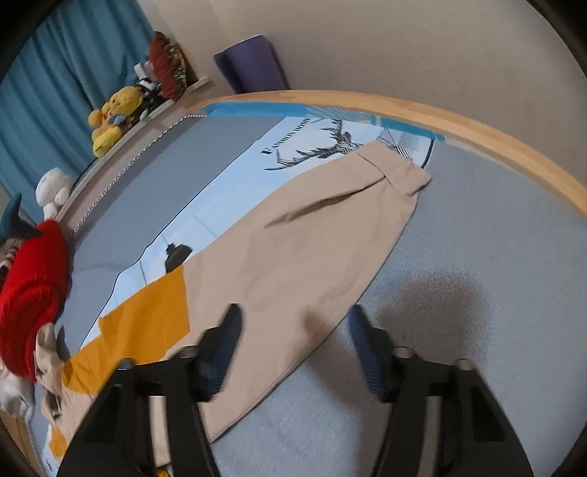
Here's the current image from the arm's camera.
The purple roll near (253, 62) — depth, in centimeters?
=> 66.9
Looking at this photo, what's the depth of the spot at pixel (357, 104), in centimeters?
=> 31.6
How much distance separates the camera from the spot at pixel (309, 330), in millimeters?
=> 187
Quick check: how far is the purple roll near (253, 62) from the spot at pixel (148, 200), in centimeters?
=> 68.9
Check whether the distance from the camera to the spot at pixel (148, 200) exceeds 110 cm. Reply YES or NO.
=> NO
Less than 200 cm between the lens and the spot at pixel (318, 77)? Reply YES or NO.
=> YES
